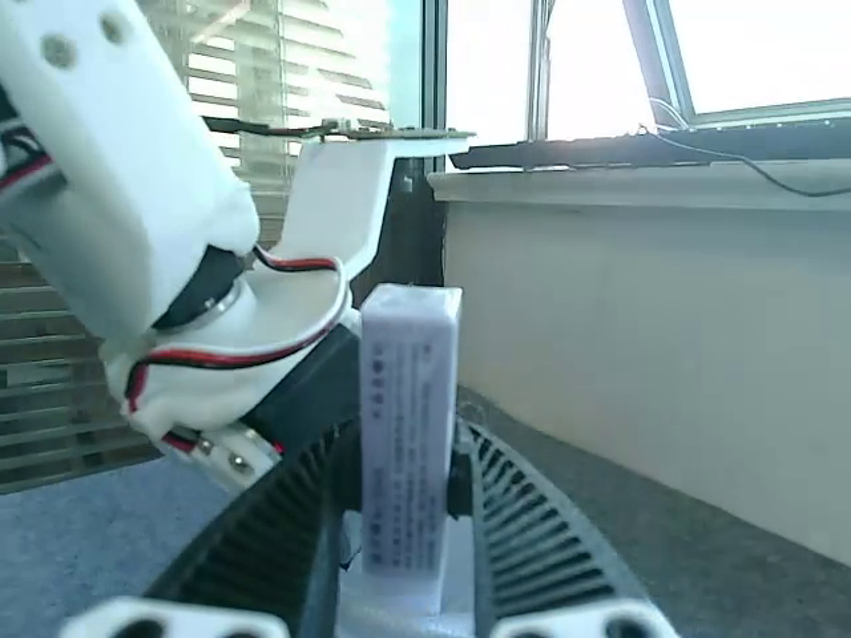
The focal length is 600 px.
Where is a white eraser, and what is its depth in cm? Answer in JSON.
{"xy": [408, 342], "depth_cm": 10.2}
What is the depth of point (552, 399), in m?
0.622
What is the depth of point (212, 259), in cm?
12.1
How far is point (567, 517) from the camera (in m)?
0.096
